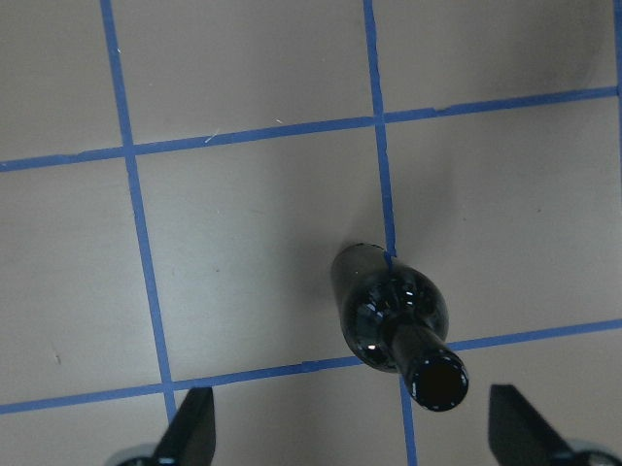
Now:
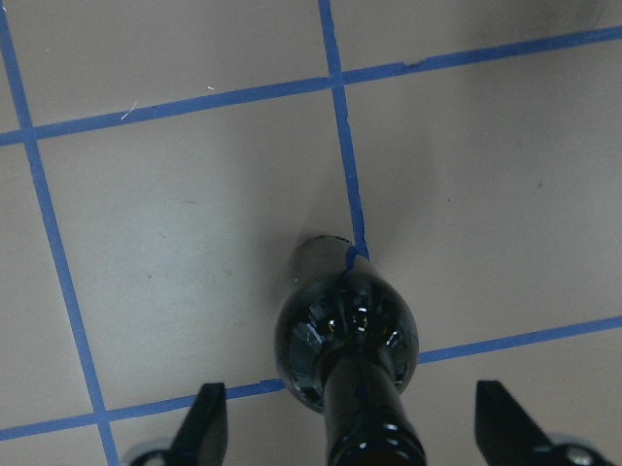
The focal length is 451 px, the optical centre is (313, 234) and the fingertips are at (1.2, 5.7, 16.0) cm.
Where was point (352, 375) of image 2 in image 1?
[409, 332]
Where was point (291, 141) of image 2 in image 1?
[339, 166]
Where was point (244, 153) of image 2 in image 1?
[302, 174]
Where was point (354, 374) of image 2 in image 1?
[411, 332]
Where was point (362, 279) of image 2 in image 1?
[407, 271]
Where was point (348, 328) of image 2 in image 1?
[400, 305]
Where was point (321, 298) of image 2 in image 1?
[377, 285]
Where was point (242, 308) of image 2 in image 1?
[291, 300]
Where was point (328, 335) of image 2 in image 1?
[385, 310]
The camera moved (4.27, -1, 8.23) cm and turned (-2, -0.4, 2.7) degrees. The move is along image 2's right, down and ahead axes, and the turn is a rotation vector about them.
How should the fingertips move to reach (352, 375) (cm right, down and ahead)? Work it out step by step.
Match in image 1: (409, 332)
Lens distortion: small
Without the rotation = (409, 332) rotated by (2, 0.4, -2.7) degrees = (416, 311)
Disparity in x = 416 − 352 = 64 px
Pixels from centre = 416 − 313 = 103 px
Depth = (focal length × move right − pixels from centre × move ahead) / disparity = (451 × 4.27 − 103 × 8.23) / 64 = (1925.77 − 847.69) / 64 = 1078.08 / 64 = 16.8 cm
Right of the camera = (x − centre x) × depth / focal length = (352 − 313) × 16.8 / 451 = 1.5 cm
Down from the camera = (y − centre y) × depth / focal length = (375 − 234) × 16.8 / 451 = 5.3 cm
From the fingertips = (right, down, depth) − fingertips = (1.5, 5.3, 16.8) − (1.2, 5.7, 16.0) = (0.3, -0.4, 0.8) cm
Between the fingers? maybe
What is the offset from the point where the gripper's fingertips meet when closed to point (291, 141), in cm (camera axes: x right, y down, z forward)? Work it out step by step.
Match in image 1: (339, 166)
Lens distortion: small
Without the rotation = (339, 166) rotated by (2, 0.4, -2.7) degrees = (339, 149)
Disparity in x = 339 − 291 = 48 px
Pixels from centre = 339 − 313 = 26 px
Depth = (focal length × move right − pixels from centre × move ahead) / disparity = (451 × 4.27 − 26 × 8.23) / 48 = (1925.77 − 213.98) / 48 = 1711.79 / 48 = 35.7 cm
Right of the camera = (x − centre x) × depth / focal length = (291 − 313) × 35.7 / 451 = -1.7 cm
Down from the camera = (y − centre y) × depth / focal length = (141 − 234) × 35.7 / 451 = -7.4 cm
From the fingertips = (right, down, depth) − fingertips = (-1.7, -7.4, 35.7) − (1.2, 5.7, 16.0) = (-2.9, -13.1, 19.7) cm
Between the fingers? no
